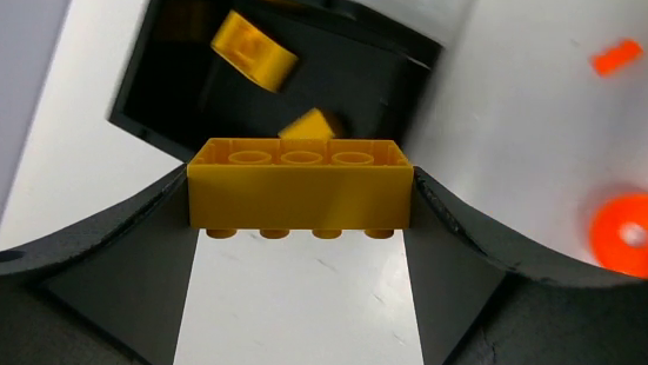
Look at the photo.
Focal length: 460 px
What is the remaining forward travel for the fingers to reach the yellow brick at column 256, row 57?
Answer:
Still 0.160 meters.
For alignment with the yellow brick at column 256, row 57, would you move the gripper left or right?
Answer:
Should be left.
